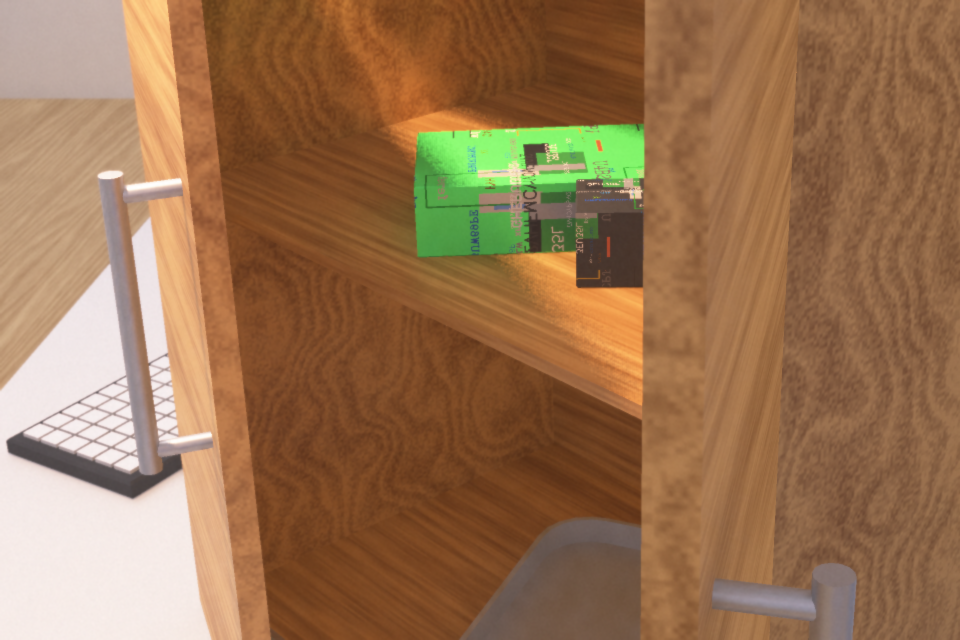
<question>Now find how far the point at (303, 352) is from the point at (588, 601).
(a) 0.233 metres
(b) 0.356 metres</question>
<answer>a</answer>
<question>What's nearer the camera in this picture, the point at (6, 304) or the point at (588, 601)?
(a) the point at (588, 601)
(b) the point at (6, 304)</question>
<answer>a</answer>
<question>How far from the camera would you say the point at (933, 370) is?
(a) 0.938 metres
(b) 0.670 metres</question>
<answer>b</answer>
